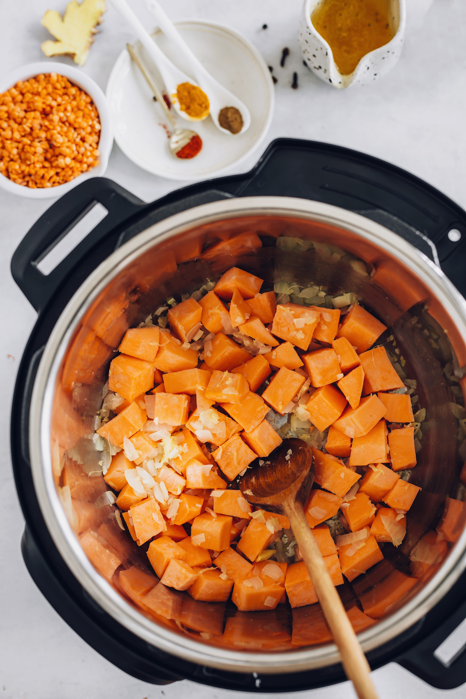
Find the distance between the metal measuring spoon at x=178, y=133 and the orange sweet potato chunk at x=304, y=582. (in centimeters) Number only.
31.1

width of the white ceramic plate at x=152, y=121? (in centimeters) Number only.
12.0

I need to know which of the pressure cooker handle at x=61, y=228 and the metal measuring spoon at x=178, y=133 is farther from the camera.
metal measuring spoon

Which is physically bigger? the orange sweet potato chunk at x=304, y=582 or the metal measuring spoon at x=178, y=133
metal measuring spoon

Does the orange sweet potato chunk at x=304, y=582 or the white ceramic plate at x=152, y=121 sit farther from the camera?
white ceramic plate

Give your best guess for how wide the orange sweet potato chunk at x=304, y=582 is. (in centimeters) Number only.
2.6

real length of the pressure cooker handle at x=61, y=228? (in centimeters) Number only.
7.4

